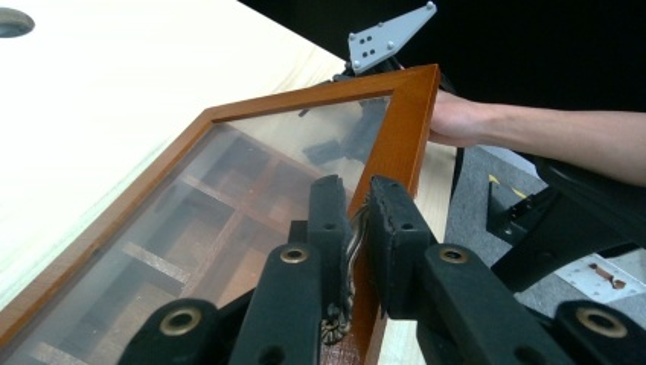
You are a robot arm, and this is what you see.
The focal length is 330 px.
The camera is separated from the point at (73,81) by 32.6 centimetres.
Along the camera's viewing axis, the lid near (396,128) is 18.3 centimetres out.
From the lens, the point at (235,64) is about 42.3 centimetres away.
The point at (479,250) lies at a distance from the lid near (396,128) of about 136.5 centimetres.
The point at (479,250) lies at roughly 136.6 centimetres from the camera.
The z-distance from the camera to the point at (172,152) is 27.0 centimetres.
